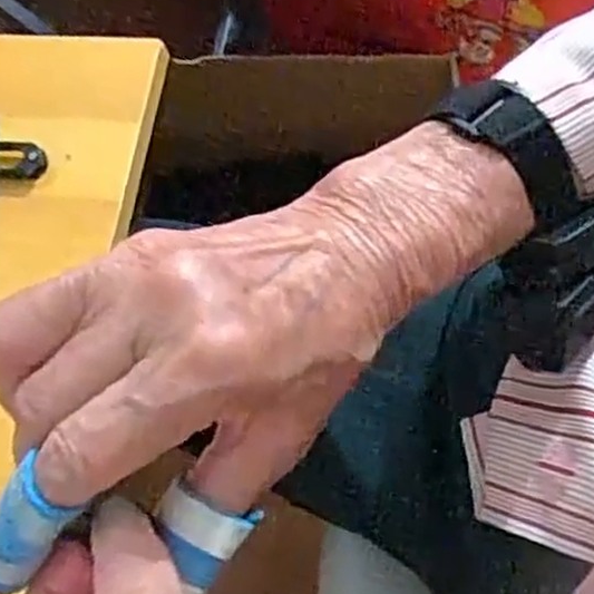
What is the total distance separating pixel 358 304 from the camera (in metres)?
0.244

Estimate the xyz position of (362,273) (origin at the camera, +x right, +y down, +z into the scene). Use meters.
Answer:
(0.020, -0.007, 0.247)

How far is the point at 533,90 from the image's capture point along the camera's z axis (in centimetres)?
27.4

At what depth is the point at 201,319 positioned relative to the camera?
0.677ft

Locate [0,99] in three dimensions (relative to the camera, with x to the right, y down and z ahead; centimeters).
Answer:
(-15.4, -10.4, 44.8)

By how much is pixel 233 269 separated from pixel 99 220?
0.213 m

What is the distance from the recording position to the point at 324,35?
2.722 ft

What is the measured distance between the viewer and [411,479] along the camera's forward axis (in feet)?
1.277

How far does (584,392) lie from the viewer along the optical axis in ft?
0.929

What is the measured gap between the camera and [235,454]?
236 mm

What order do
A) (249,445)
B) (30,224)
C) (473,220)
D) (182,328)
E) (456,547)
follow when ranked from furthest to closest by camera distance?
(30,224) > (456,547) > (473,220) > (249,445) > (182,328)

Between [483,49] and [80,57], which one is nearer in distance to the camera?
[80,57]

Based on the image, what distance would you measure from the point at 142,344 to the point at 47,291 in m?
0.032

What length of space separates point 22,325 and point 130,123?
0.238 meters

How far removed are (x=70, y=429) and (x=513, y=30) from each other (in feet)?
2.158

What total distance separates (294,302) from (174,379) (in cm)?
4.2

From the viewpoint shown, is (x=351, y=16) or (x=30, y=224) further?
(x=351, y=16)

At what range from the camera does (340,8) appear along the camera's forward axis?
794 mm

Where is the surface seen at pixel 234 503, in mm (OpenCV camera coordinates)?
(-17, 57, 236)

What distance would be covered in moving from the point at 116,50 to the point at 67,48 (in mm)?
28

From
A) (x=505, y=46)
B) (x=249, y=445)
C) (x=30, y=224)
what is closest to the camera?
(x=249, y=445)

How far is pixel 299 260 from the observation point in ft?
0.784

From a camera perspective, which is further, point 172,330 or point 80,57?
point 80,57
